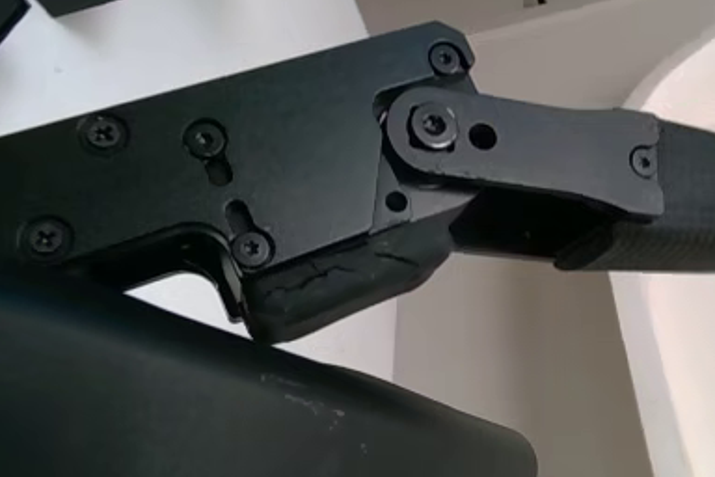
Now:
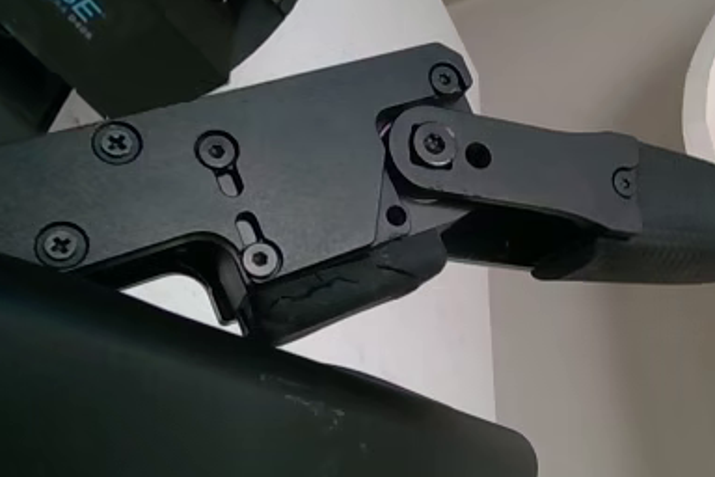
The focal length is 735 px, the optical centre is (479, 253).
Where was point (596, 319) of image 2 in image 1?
[505, 370]
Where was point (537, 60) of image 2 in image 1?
hidden
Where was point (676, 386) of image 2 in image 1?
[576, 440]
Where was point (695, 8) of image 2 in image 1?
[624, 80]
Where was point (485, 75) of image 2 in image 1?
hidden
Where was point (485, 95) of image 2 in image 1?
hidden
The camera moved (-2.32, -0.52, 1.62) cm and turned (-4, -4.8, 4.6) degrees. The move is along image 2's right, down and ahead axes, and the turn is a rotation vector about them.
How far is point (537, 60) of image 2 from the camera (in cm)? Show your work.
In image 1: hidden, so can't triangulate
Estimated depth: about 105.8 cm
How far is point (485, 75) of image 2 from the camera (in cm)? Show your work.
In image 1: hidden, so can't triangulate
Estimated depth: about 109.7 cm
